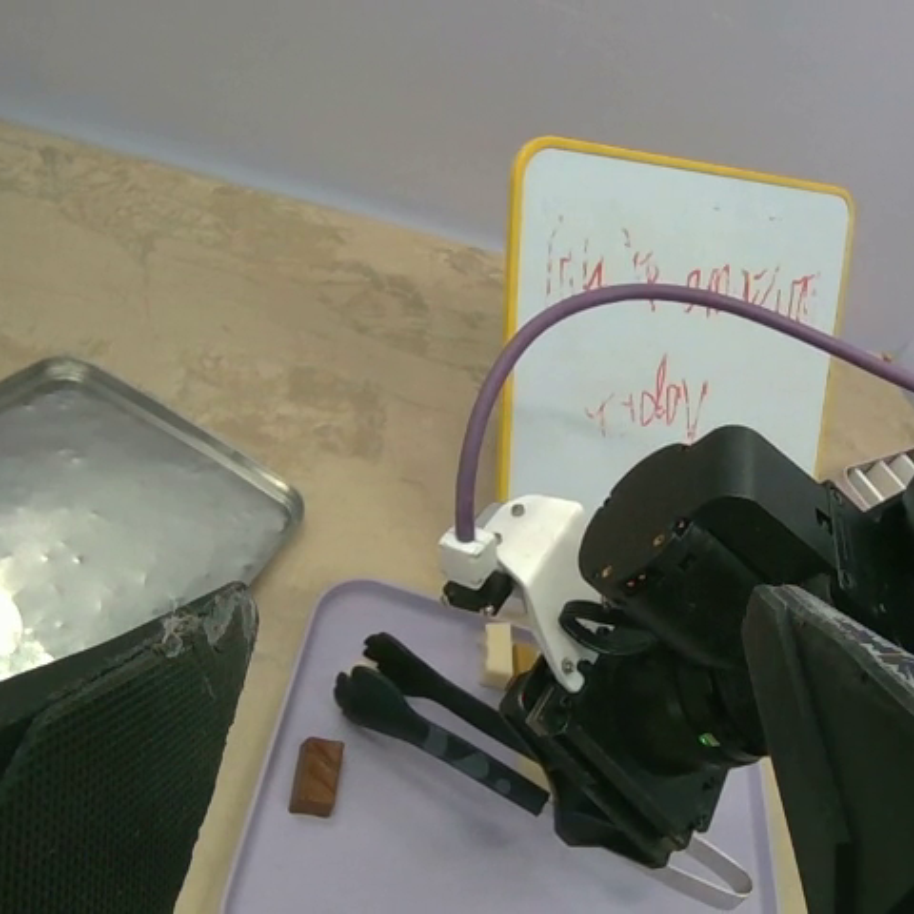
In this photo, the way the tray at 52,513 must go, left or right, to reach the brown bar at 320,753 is right.
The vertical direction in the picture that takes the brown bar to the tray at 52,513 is up.
